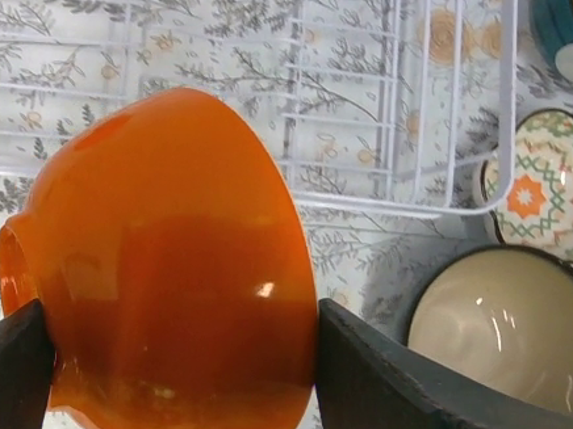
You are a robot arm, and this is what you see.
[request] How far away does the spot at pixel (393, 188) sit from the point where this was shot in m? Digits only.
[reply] 0.397
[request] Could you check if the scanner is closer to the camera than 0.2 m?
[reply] Scanner not found.
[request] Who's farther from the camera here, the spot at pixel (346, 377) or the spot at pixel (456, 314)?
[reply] spot at pixel (456, 314)
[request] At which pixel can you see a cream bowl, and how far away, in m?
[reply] (517, 329), 0.366 m
